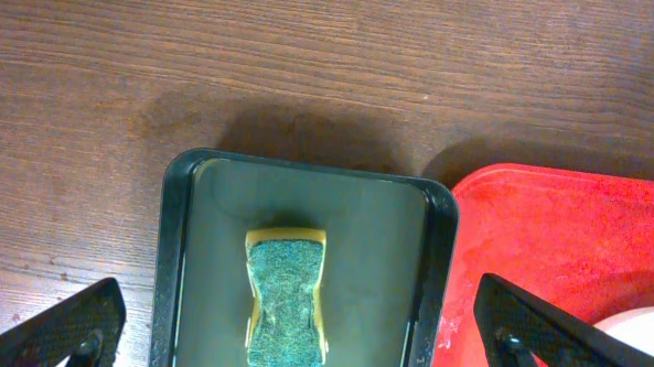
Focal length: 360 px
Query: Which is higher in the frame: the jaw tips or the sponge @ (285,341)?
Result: In the frame, the jaw tips appear higher than the sponge @ (285,341).
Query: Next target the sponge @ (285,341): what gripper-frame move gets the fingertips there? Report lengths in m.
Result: The sponge @ (285,341) is 0.011 meters left, 0.141 meters down and 0.097 meters forward.
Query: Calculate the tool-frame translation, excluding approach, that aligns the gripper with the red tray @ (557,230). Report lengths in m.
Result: The in-plane displacement from the gripper axis to the red tray @ (557,230) amounts to 0.190 meters right and 0.085 meters down.
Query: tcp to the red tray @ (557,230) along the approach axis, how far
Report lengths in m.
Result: 0.147 meters in the pointing direction.
